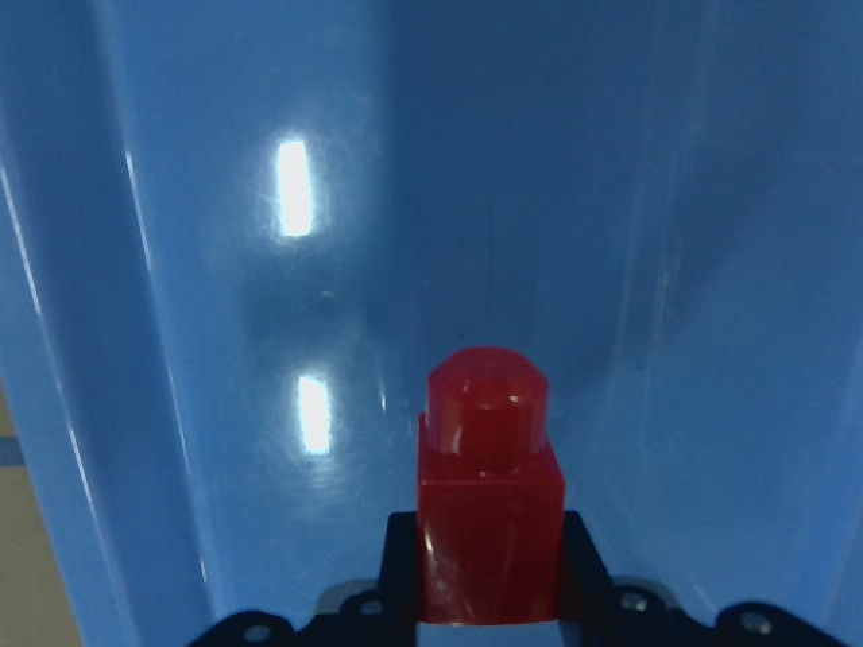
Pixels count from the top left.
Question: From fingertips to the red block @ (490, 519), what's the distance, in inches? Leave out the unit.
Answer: 1.4

